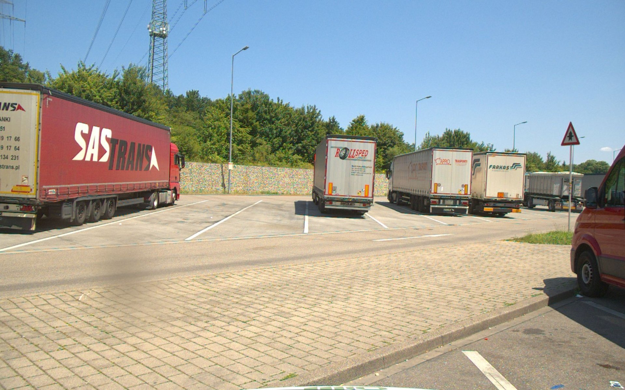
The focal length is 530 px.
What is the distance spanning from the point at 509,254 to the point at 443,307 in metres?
6.03

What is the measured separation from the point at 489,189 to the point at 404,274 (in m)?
26.1

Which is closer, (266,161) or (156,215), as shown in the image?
(156,215)

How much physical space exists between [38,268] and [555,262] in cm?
1017

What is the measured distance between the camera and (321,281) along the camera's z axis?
8.01m

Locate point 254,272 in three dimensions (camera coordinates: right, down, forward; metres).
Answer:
(-1.01, 1.22, 8.33)

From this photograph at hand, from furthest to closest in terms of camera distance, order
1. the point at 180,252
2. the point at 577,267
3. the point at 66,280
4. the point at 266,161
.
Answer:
the point at 266,161 → the point at 180,252 → the point at 577,267 → the point at 66,280

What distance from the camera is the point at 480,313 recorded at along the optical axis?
6.26 meters

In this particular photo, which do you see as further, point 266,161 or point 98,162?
point 266,161

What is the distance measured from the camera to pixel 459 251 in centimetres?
1247

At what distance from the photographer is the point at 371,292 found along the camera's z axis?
723cm

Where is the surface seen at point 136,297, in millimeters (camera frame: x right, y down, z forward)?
(-2263, 1255, 6565)

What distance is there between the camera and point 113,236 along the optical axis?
50.6 feet

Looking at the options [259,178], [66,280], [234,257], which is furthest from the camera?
[259,178]

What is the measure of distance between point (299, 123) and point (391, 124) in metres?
19.6

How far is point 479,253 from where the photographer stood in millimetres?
12047

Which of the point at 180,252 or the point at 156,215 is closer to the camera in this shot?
the point at 180,252

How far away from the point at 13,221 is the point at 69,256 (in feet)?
15.3

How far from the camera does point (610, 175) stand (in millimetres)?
7719

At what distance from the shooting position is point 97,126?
18516 mm

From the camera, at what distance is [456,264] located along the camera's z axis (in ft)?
33.3

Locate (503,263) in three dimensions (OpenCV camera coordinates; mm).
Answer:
(3744, 1372, 10573)

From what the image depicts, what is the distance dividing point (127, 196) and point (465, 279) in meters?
18.4
